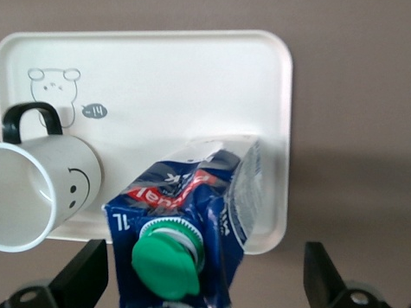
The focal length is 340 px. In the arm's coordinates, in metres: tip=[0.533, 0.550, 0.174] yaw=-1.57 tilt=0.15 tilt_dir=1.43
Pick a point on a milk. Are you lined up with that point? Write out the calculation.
Milk: at (187, 214)
Going straight down, the gripper lands at: (209, 250)
Error right in the picture ≈ -0.007 m
Error up in the picture ≈ 0.023 m
Picture right, in the arm's axes = (cos(yaw), sin(yaw)) = (cos(-1.57), sin(-1.57)) = (0.001, -1.000)
Picture up, in the arm's axes = (-sin(yaw), cos(yaw)) = (1.000, 0.001)
Move = error right × picture right + error up × picture up = -0.007 × (0.001, -1.000) + 0.023 × (1.000, 0.001) = (0.023, 0.007) m
Target = tip + move = (0.533, 0.550) + (0.023, 0.007) = (0.556, 0.557) m
Distance to move = √(0.023² + 0.007²) = 0.024 m
Lined up (within 0.02 m)? 0.024 ≥ 0.02, so no
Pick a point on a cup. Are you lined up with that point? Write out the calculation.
Cup: at (31, 188)
Going straight down, the gripper lands at: (209, 250)
Error right in the picture ≈ -0.224 m
Error up in the picture ≈ -0.020 m (measured in the arm's xy plane; from this camera angle, the point appears above the landing spot)
Picture right, in the arm's axes = (cos(yaw), sin(yaw)) = (cos(-1.57), sin(-1.57)) = (0.001, -1.000)
Picture up, in the arm's axes = (-sin(yaw), cos(yaw)) = (1.000, 0.001)
Move = error right × picture right + error up × picture up = -0.224 × (0.001, -1.000) + (-0.020) × (1.000, 0.001) = (-0.020, 0.224) m
Target = tip + move = (0.533, 0.550) + (-0.020, 0.224) = (0.513, 0.774) m
Distance to move = √((-0.020)² + 0.224²) = 0.225 m
Lined up (within 0.02 m)? 0.225 ≥ 0.02, so no
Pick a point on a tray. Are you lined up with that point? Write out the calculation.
Tray: at (169, 66)
Going straight down, the gripper lands at: (209, 250)
Error right in the picture ≈ -0.074 m
Error up in the picture ≈ 0.104 m
Picture right, in the arm's axes = (cos(yaw), sin(yaw)) = (cos(-1.57), sin(-1.57)) = (0.001, -1.000)
Picture up, in the arm's axes = (-sin(yaw), cos(yaw)) = (1.000, 0.001)
Move = error right × picture right + error up × picture up = -0.074 × (0.001, -1.000) + 0.104 × (1.000, 0.001) = (0.104, 0.074) m
Target = tip + move = (0.533, 0.550) + (0.104, 0.074) = (0.637, 0.624) m
Distance to move = √(0.104² + 0.074²) = 0.128 m
Lined up (within 0.02 m)? 0.128 ≥ 0.02, so no
